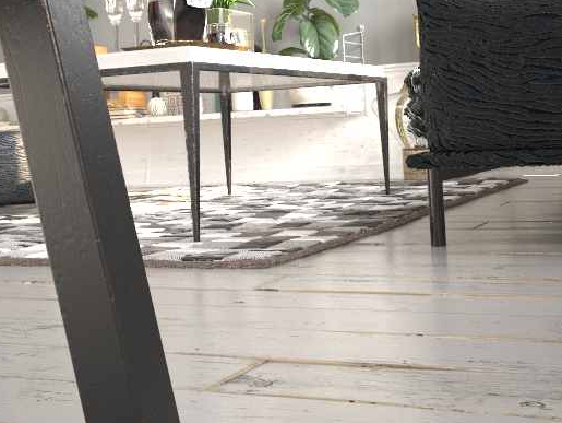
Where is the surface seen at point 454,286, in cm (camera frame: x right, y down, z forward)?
(30, 13, 169)

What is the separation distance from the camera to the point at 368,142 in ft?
16.8

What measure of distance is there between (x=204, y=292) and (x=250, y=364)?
589 mm

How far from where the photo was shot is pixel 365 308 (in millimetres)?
1553

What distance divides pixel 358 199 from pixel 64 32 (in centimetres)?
294

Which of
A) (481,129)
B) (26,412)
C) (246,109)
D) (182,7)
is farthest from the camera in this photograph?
(246,109)

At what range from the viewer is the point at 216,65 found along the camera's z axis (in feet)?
8.26

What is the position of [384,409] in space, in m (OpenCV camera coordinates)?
(0.10, 0.19, 1.00)

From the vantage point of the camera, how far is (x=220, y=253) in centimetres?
219

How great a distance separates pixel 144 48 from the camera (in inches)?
101

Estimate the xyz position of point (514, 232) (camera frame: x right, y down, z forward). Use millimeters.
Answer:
(585, 51, 2436)

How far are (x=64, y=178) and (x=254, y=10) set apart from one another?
193 inches

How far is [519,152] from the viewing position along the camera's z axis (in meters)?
2.09

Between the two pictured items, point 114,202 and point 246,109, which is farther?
point 246,109

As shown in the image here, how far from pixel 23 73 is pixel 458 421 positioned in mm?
575

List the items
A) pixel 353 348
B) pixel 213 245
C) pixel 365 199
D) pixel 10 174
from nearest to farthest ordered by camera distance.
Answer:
pixel 353 348
pixel 213 245
pixel 365 199
pixel 10 174

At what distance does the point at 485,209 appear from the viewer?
10.1 ft

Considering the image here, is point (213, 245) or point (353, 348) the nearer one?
point (353, 348)

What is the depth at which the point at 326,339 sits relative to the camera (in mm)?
1336

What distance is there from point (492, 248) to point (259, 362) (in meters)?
1.04

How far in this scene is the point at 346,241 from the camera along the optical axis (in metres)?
2.38

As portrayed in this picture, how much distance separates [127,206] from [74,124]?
6 cm
